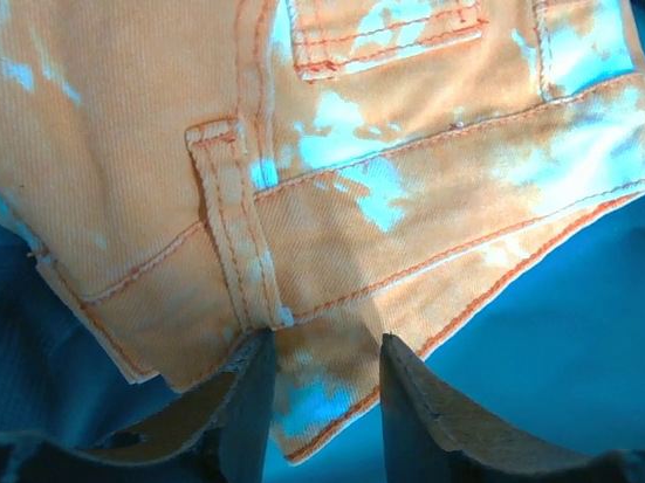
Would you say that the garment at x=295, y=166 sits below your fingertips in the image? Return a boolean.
False
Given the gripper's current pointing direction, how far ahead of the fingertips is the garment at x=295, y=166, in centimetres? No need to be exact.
3 cm
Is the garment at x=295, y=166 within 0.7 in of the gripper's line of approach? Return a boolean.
False
